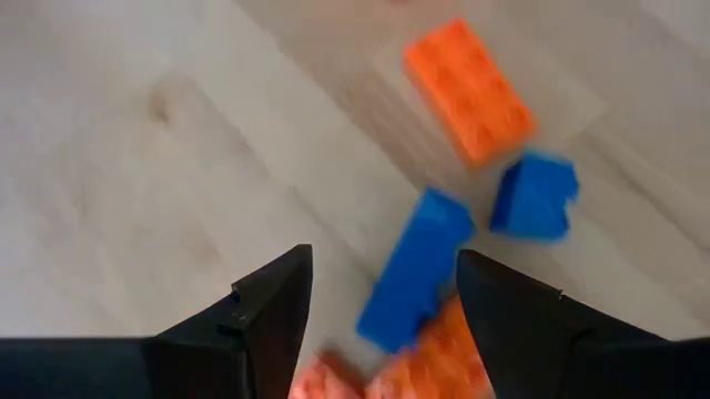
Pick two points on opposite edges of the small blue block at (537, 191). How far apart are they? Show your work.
Physical span ≈ 3.2 cm
Edges: (525, 239), (547, 156)
Span in pixels = √((547 - 525)² + (239 - 156)²) = 86 px
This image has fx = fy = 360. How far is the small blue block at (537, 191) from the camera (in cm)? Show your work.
Distance = focal length × physical span / span in pixels = 360 × 3.2 / 86 = 13.4 cm
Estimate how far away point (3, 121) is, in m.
0.204
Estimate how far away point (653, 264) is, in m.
0.155
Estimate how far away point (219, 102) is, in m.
0.190
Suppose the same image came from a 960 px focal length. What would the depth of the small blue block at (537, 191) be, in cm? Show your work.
Distance = focal length × physical span / span in pixels = 960 × 3.2 / 86 = 35.7 cm
